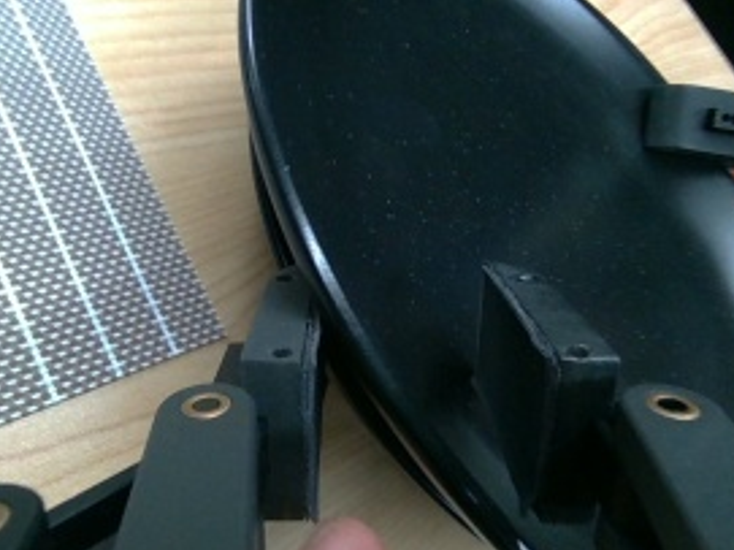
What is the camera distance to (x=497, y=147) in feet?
0.615

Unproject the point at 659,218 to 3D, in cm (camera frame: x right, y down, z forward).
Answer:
(10.2, -2.0, 20.6)

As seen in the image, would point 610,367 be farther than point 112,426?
No

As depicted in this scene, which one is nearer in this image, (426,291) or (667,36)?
(426,291)

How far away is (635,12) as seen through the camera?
0.392 m

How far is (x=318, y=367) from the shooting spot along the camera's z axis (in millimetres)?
84

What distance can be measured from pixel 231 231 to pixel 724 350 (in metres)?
0.156

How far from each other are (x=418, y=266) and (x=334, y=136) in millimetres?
35

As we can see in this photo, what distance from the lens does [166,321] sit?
129 mm

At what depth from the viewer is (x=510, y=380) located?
0.088 meters

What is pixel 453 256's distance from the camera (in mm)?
152

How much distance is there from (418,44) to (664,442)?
0.479 feet

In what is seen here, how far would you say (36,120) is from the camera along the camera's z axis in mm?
132

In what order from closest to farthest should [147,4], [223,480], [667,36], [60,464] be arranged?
[223,480] < [60,464] < [147,4] < [667,36]

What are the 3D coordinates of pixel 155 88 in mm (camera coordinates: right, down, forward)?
(-56, -50, 155)

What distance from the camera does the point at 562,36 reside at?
0.706ft

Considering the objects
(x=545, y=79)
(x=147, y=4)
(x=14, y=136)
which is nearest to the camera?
(x=14, y=136)

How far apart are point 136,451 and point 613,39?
8.26 inches

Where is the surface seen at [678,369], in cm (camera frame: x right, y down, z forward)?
(9.4, 2.9, 17.9)

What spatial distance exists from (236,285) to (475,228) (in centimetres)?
6.8

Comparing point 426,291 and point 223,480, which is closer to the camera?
point 223,480

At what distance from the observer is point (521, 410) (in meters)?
0.082

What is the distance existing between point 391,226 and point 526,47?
0.368ft
